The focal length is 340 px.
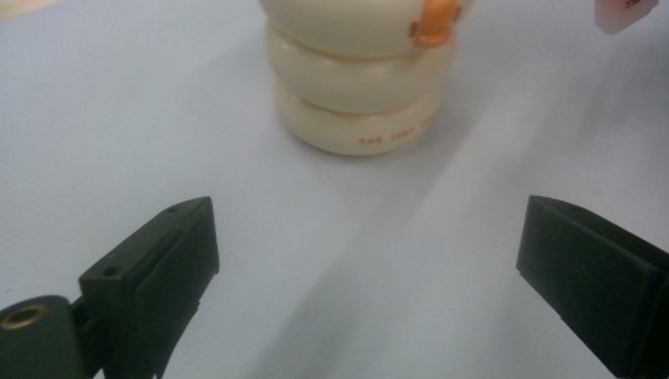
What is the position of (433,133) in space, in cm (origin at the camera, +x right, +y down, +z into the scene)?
(6.2, -3.4, 21.2)

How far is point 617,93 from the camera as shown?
23.6 cm

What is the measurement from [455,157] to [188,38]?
0.724 feet

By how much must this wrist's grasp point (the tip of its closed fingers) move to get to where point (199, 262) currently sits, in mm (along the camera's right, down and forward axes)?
(-42, 11, -32)

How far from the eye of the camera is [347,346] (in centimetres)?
14.2

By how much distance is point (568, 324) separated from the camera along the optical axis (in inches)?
3.02

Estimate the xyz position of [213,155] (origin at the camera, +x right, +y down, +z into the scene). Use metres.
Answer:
(-0.070, -0.019, 0.200)

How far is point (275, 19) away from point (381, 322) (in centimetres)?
14.0

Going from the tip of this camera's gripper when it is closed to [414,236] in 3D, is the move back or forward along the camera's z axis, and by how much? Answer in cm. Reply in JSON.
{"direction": "forward", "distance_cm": 6.0}

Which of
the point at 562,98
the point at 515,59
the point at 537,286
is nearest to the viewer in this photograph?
the point at 537,286

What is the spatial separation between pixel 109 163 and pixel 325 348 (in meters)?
0.159

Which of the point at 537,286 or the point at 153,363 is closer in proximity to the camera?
the point at 153,363

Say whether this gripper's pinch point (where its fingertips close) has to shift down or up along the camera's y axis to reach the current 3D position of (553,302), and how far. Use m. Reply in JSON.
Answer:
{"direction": "down", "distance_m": 0.020}

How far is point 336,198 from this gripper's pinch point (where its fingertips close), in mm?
73

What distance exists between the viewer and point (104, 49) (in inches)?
10.15

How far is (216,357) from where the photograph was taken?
13.9 centimetres

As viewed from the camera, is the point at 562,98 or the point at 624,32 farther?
the point at 624,32

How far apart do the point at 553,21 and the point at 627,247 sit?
0.302 metres

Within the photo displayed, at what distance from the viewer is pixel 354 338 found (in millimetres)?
144

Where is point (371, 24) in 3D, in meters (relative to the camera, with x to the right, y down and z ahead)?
(0.014, -0.062, 0.128)

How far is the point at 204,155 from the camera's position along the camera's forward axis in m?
0.200

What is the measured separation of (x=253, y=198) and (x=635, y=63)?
0.297m

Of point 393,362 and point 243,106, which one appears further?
point 243,106

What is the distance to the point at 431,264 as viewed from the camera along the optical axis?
0.537 feet

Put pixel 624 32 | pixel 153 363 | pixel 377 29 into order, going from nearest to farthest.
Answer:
pixel 153 363
pixel 377 29
pixel 624 32

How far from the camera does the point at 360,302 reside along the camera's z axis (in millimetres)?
153

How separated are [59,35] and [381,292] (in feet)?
1.026
